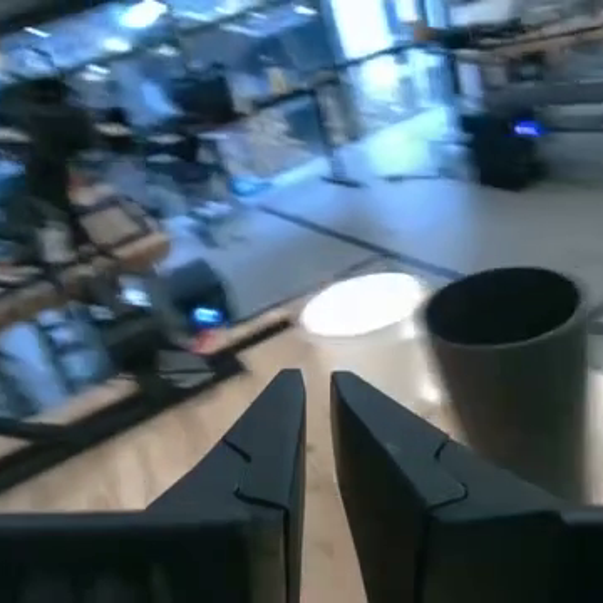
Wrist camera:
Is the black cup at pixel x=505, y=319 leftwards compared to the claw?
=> No.
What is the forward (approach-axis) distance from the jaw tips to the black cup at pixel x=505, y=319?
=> ~167 millimetres.
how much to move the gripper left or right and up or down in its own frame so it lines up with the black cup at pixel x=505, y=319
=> 107 millimetres right, then 52 millimetres down.
